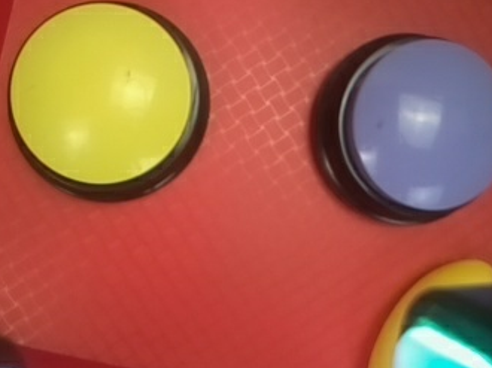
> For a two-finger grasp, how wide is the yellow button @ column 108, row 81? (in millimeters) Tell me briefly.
The true width of the yellow button @ column 108, row 81 is 75 millimeters.
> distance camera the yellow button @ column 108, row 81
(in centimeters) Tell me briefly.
In this image, the depth of the yellow button @ column 108, row 81 is roughly 18.5 centimeters.
